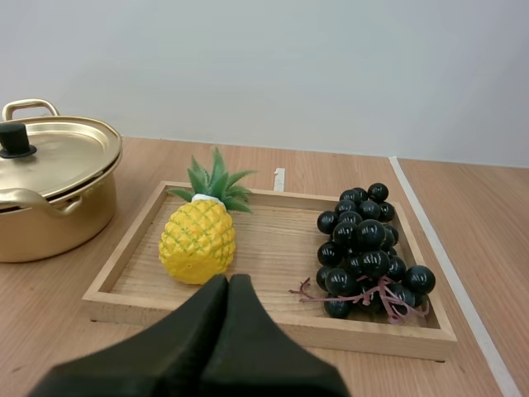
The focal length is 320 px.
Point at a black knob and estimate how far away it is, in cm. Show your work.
Location: (13, 134)
Opposite edges: (18, 123), (18, 157)
Size in the image = 157 - 123 = 34 px
Physical size ≈ 2.9 cm
Distance from the camera = focal length × physical size / size in the image = 320 × 2.9 / 34 = 27.3 cm
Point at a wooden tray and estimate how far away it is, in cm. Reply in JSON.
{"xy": [133, 291], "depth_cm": 25.3}
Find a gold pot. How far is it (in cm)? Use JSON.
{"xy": [58, 189], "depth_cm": 24.7}
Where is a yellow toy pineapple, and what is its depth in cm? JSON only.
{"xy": [197, 243], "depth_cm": 22.8}
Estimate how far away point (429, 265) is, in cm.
30.3
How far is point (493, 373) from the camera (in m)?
0.223
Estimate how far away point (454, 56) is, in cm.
39.3
